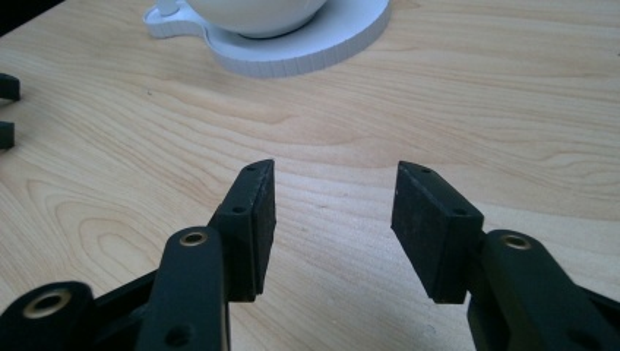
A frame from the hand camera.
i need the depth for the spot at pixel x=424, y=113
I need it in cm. Roughly 19.6 cm
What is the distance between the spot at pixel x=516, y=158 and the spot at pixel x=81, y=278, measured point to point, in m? Roughly 0.241 m
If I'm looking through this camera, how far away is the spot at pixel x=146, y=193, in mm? Roughly 199 mm
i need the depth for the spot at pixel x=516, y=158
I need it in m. Roughly 0.165 m
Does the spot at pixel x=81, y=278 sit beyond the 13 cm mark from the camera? Yep
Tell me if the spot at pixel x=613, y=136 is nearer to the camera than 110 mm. Nope
